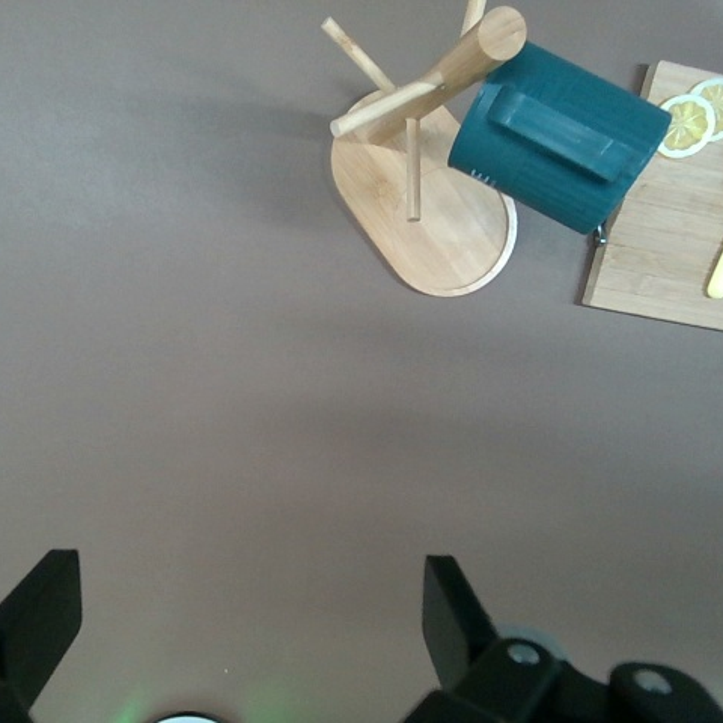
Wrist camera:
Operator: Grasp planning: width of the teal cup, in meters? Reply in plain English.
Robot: I'd put it at 0.09 m.
